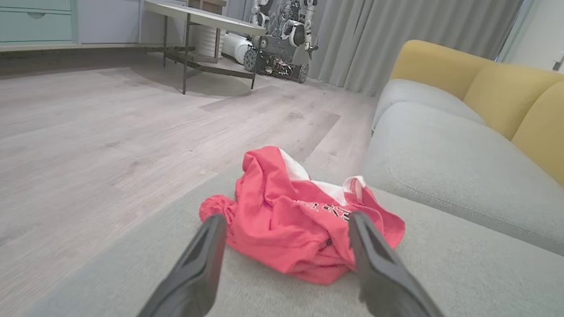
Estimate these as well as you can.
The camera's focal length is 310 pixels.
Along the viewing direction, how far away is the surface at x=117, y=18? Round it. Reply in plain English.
Relative to the camera, the surface at x=117, y=18 sits at a depth of 2.1m.

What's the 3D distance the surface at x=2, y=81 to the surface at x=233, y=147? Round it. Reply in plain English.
distance from the surface at x=2, y=81 to the surface at x=233, y=147 is roughly 1.2m

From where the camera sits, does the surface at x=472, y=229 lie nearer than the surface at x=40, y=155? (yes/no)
Yes.

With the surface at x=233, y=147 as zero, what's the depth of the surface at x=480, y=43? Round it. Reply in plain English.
The surface at x=480, y=43 is more remote from the camera than the surface at x=233, y=147 by 1.8m.

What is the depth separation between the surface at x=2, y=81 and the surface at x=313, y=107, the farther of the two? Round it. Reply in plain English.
The depth gap between the surface at x=2, y=81 and the farther surface at x=313, y=107 is 1.0m.

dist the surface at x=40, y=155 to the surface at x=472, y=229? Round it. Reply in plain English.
The distance of the surface at x=40, y=155 from the surface at x=472, y=229 is about 1.2m.

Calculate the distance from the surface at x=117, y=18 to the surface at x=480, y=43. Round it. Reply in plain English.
As the crow flies, the surface at x=117, y=18 to the surface at x=480, y=43 is 3.3m.

